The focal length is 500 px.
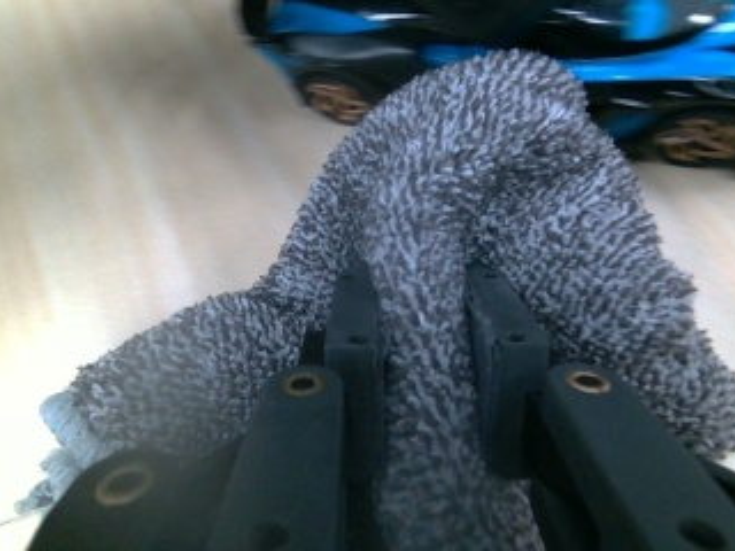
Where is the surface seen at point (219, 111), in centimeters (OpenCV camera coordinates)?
(-4.9, -5.4, 16.5)

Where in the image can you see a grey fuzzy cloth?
(483, 216)

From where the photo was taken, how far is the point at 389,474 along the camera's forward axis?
0.074 meters

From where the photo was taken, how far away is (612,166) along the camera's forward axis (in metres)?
0.088

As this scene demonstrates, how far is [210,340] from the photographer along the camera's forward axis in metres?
0.090

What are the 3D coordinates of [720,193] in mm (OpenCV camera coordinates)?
(85, -20, 119)

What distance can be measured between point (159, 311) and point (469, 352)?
0.099 m

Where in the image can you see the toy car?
[575, 58]

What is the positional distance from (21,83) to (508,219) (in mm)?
202

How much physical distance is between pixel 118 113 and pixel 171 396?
0.130m

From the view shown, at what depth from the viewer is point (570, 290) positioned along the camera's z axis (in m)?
0.083

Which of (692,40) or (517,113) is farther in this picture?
(692,40)

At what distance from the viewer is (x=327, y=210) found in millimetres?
99

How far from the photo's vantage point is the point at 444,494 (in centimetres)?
7.1

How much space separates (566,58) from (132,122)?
0.460 feet

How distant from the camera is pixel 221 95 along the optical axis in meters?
0.167

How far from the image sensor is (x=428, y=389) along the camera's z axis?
7.7 cm

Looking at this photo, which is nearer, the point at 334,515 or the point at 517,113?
the point at 334,515

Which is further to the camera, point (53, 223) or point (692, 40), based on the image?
point (53, 223)
